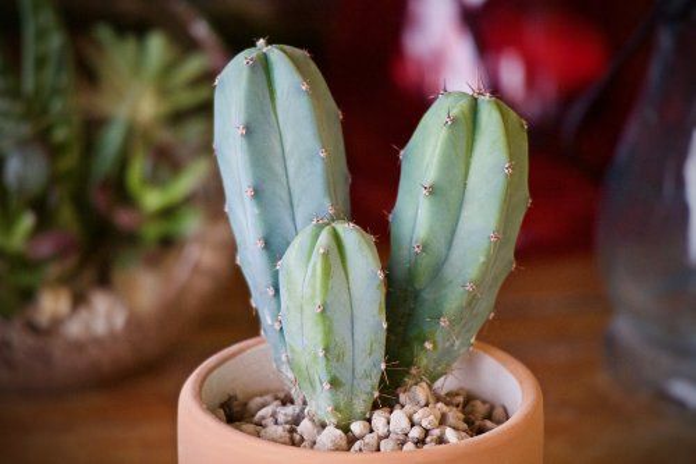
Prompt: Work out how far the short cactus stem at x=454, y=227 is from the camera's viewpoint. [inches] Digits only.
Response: 13.6

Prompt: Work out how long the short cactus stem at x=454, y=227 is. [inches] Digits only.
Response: 2.7

